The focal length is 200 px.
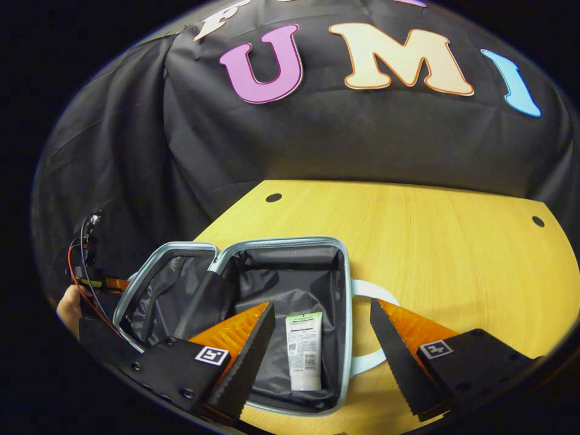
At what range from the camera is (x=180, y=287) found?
0.363 metres

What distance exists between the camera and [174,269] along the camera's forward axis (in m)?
0.400

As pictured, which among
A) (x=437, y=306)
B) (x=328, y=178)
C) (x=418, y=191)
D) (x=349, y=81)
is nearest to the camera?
(x=437, y=306)

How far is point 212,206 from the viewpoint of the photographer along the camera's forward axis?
0.861m

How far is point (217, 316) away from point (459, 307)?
0.403 metres

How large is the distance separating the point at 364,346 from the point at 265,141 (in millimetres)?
656

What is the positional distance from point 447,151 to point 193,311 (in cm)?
71.7

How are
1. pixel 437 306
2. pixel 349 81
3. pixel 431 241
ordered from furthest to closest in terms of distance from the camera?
1. pixel 349 81
2. pixel 431 241
3. pixel 437 306

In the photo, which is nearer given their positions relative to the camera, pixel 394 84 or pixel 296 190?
pixel 394 84

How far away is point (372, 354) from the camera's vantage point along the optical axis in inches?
7.12

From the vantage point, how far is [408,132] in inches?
16.14

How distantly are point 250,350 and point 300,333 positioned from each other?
0.202m

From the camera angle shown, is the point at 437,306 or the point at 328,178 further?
the point at 328,178

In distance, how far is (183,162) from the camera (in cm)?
72.9

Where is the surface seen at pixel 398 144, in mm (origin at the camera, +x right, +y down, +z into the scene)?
(294, -237, 447)

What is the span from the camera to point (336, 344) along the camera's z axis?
212 millimetres

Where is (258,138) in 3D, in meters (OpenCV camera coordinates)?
(-0.114, -0.299, 0.597)

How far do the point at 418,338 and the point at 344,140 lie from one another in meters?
0.552

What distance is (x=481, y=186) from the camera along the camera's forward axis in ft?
1.257

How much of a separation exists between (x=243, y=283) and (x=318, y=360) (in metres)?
0.217

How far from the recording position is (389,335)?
0.294 feet

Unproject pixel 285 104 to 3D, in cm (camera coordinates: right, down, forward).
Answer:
(-2.8, -37.8, 48.6)

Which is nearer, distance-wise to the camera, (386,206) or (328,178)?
(386,206)
